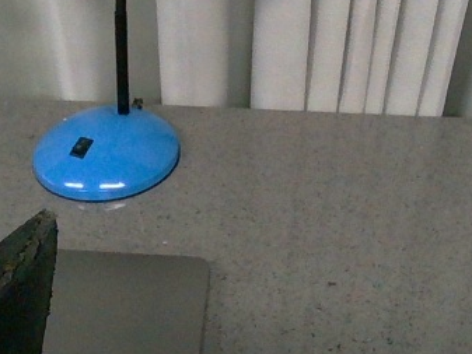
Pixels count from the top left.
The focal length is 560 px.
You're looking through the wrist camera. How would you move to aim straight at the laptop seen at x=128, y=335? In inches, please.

3.1 to the left / 9.7 down

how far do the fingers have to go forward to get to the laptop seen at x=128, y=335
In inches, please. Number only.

6.5

